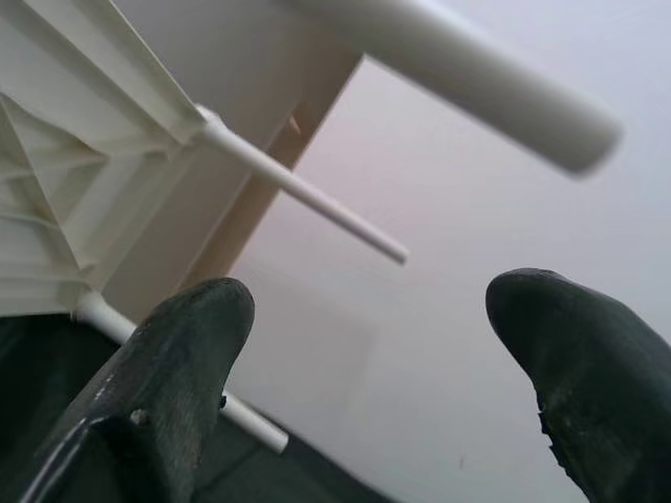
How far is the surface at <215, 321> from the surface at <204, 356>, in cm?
0.9

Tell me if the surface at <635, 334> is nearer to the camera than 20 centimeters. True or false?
true

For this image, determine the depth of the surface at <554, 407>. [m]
0.076

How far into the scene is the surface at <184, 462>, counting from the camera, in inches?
2.6

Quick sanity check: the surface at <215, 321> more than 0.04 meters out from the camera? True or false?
true

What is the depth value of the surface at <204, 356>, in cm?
7.6

